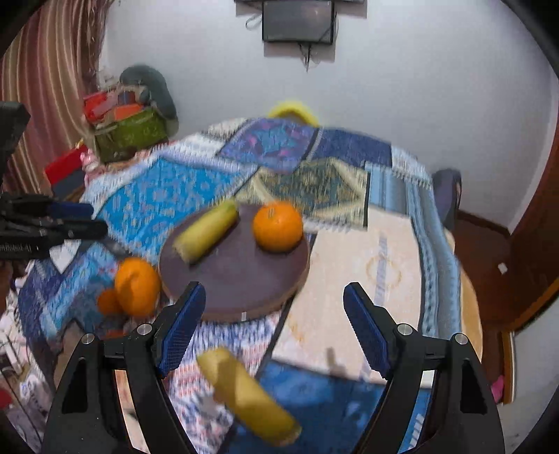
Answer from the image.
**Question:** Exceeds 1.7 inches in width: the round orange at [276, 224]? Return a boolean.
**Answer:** true

